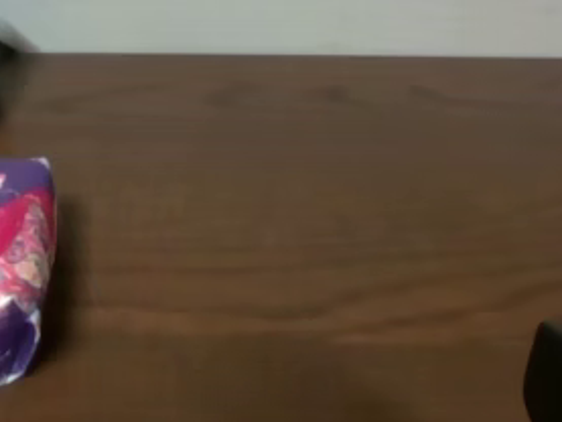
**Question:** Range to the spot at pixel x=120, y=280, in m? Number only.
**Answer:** 0.347

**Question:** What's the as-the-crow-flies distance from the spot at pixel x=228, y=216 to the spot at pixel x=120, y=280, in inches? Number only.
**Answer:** 3.3

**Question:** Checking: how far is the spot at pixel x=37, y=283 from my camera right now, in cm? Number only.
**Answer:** 27.4

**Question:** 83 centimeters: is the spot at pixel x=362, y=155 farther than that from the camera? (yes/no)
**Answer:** no

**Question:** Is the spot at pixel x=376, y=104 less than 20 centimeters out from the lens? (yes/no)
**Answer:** no

